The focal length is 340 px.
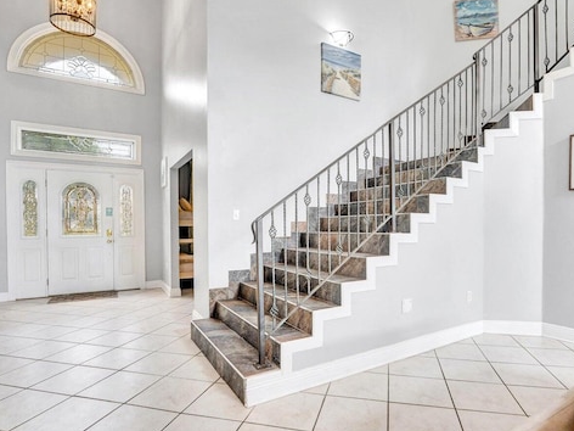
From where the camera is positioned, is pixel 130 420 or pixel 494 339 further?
pixel 494 339

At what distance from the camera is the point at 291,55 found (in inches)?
161

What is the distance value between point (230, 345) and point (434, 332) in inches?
75.2

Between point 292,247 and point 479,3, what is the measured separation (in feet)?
14.6

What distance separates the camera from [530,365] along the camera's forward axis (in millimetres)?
2761

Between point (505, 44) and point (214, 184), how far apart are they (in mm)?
4501

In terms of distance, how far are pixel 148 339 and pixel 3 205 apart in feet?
12.5

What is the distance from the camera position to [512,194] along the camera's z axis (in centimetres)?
352

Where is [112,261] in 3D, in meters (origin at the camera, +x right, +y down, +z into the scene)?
(-3.11, 0.82, 6.07)

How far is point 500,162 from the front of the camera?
354 cm

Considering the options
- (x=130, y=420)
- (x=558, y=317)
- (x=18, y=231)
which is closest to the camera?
(x=130, y=420)

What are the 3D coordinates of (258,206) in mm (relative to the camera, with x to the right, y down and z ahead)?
(-321, -94, 3821)

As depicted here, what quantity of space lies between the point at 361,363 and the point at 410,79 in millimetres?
4260

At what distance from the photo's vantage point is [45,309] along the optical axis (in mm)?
4724

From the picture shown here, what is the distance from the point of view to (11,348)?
10.6 feet

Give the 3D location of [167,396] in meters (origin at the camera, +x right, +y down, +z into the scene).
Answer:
(-0.84, 1.27, 2.35)

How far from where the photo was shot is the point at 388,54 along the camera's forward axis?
16.2 feet

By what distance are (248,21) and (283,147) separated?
1.40 m

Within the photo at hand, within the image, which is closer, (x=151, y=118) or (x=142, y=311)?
(x=142, y=311)

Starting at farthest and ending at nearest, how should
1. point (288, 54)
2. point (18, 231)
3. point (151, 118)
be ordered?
point (151, 118) > point (18, 231) > point (288, 54)

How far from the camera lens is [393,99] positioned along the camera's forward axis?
16.5ft

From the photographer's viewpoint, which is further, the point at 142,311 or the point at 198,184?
the point at 142,311

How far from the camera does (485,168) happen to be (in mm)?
3556
